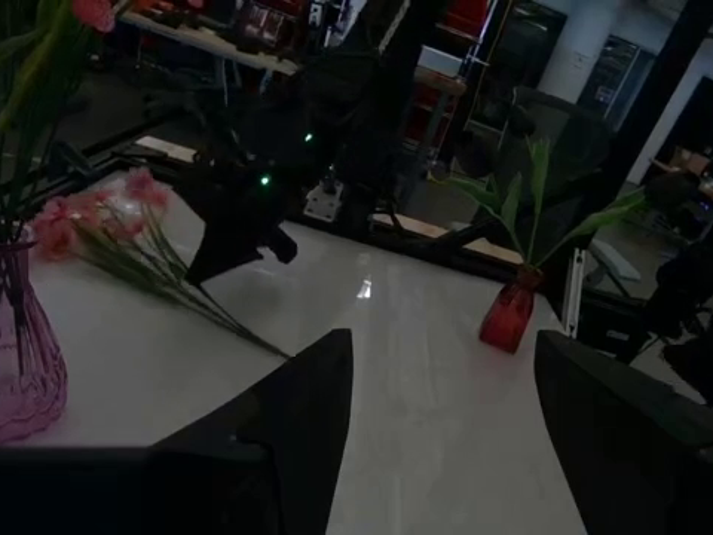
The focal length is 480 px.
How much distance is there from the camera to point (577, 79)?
4384mm

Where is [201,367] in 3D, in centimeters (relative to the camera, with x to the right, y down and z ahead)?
(-14.0, 9.1, 45.3)

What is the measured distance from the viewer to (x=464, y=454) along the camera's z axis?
17.51 inches

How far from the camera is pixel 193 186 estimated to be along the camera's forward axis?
45.1 centimetres

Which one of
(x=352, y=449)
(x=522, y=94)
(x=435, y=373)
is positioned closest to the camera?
(x=352, y=449)

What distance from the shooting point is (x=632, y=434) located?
0.066 meters

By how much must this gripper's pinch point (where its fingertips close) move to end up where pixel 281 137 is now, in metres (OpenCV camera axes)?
(-0.089, -0.139, 0.344)

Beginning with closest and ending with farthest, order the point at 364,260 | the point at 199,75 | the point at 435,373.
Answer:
the point at 435,373 → the point at 364,260 → the point at 199,75

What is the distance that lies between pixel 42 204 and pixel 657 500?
0.690 metres

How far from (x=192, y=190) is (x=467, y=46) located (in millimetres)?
4106

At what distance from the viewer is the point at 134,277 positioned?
0.538 meters

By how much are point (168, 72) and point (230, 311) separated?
370.0 cm

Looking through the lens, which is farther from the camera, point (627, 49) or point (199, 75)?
point (627, 49)

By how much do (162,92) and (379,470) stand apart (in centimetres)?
387.2

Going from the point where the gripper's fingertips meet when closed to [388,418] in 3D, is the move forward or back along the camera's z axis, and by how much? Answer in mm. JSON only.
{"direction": "forward", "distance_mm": 352}

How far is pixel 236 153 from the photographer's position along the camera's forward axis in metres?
0.469

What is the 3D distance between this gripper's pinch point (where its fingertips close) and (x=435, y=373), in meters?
0.449

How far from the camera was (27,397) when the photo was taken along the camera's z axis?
1.121ft

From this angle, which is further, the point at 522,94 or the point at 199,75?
the point at 199,75

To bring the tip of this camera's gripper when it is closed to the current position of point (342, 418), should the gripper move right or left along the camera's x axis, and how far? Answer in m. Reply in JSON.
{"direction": "left", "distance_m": 0.024}

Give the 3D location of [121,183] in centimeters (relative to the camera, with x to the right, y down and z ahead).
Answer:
(-33.0, -11.9, 71.5)

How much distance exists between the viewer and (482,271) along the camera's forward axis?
0.797m

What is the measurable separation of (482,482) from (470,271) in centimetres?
42.7

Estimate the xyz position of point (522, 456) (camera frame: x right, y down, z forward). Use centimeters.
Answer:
(16.5, 18.8, 46.0)

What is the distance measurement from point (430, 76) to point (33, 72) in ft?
8.340

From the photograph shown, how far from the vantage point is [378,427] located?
447 millimetres

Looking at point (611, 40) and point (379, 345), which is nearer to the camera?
point (379, 345)
